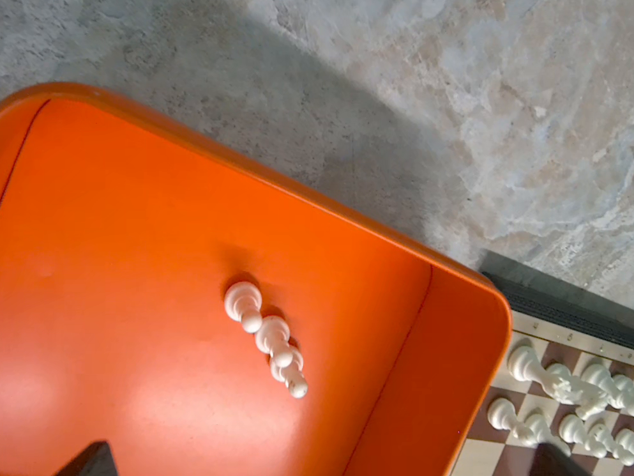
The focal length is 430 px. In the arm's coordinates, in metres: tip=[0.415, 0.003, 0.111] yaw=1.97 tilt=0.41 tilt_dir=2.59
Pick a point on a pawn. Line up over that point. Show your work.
Pawn: pixel (242, 299)
Spot straight below the gripper: (243, 298)
Gap right in the picture ≈ 0.001 m
Gap up in the picture ≈ -0.001 m
Picture right, in the arm's axes = (cos(yaw), sin(yaw)) = (cos(1.97), sin(1.97)) = (-0.389, 0.921)
Picture up, in the arm's axes = (-sin(yaw), cos(yaw)) = (-0.921, -0.389)
Move = gap right × picture right + gap up × picture up = 0.001 × (-0.389, 0.921) + (-0.001) × (-0.921, -0.389) = (0.001, 0.001) m
Goal = tip + move = (0.415, 0.003) + (0.001, 0.001) = (0.416, 0.004) m
Distance to move = √(0.001² + 0.001²) = 0.001 m
Lined up before moving (within 0.02 m)? 0.001 < 0.02, so yes
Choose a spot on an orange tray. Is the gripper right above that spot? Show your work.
Orange tray: pixel (68, 339)
Spot straight below the gripper: (243, 298)
Gap right in the picture ≈ -0.066 m
Gap up in the picture ≈ -0.010 m
Picture right, in the arm's axes = (cos(yaw), sin(yaw)) = (cos(1.97), sin(1.97)) = (-0.389, 0.921)
Picture up, in the arm's axes = (-sin(yaw), cos(yaw)) = (-0.921, -0.389)
Move = gap right × picture right + gap up × picture up = -0.066 × (-0.389, 0.921) + (-0.010) × (-0.921, -0.389) = (0.035, -0.057) m
Goal = tip + move = (0.415, 0.003) + (0.035, -0.057) = (0.450, -0.054) m
Distance to move = √(0.035² + (-0.057)²) = 0.067 m
Lined up (within 0.02 m)? 0.067 ≥ 0.02, so no
